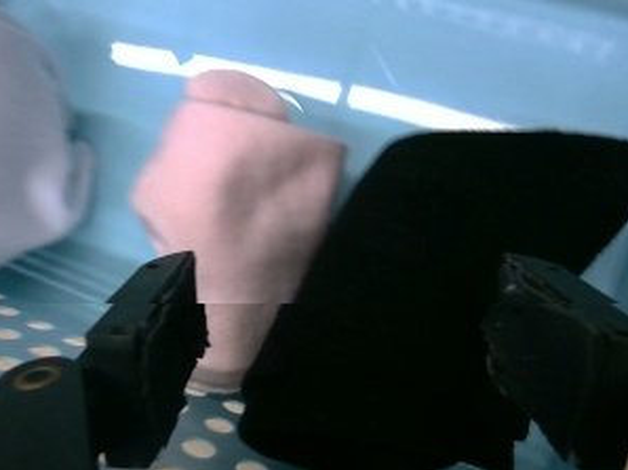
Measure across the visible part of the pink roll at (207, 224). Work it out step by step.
True span ~ 5.7 cm
Opposite edges: (135, 188), (302, 273)
Span in the image = sqrt((302 - 135)**2 + (273 - 188)**2) = 187 px
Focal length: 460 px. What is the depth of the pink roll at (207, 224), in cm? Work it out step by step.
Distance from the camera = focal length * true span / span in the image = 460 * 5.7 / 187 = 14.0 cm
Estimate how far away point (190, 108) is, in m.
0.132
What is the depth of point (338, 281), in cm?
15.1
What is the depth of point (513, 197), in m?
0.154
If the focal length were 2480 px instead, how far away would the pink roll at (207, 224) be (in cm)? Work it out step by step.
Distance from the camera = focal length * true span / span in the image = 2480 * 5.7 / 187 = 75.6 cm
